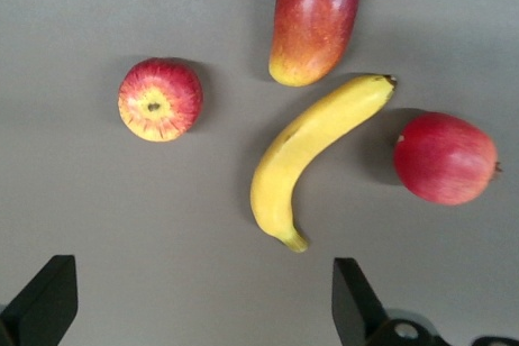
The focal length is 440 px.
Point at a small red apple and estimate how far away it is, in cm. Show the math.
Pixel: (158, 98)
Endpoints: (118, 96), (201, 105)
Apparent size = √((201 - 118)² + (105 - 96)²) = 83 px
Physical size ≈ 7.0 cm
Distance = focal length × physical size / apparent size = 440 × 7.0 / 83 = 37.1 cm
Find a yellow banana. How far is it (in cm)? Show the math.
Pixel: (312, 155)
Endpoints: (267, 232), (354, 77)
Apparent size = √((354 - 267)² + (232 - 77)²) = 178 px
Physical size ≈ 16.6 cm
Distance = focal length × physical size / apparent size = 440 × 16.6 / 178 = 41.0 cm
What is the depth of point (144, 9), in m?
0.404
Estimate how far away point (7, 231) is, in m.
0.472
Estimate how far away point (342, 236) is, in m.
0.442
